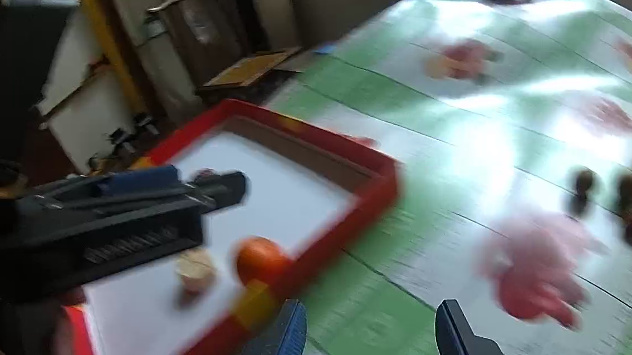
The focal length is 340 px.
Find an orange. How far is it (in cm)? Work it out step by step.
Pixel: (261, 260)
Endpoints: (240, 280), (274, 242)
Apparent span = √((274 - 240)² + (280 - 242)²) = 51 px
Physical span ≈ 3.1 cm
Distance from the camera = focal length · physical span / apparent span = 340 · 3.1 / 51 = 20.7 cm
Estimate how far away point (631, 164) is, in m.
0.225
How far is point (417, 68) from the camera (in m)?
0.371
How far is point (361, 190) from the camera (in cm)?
26.2
